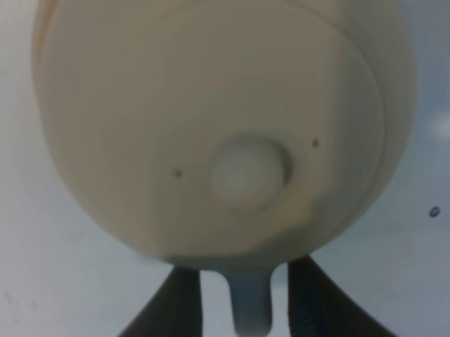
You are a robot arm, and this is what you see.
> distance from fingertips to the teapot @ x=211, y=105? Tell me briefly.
The teapot @ x=211, y=105 sits 2.1 inches from the gripper's fingertips.
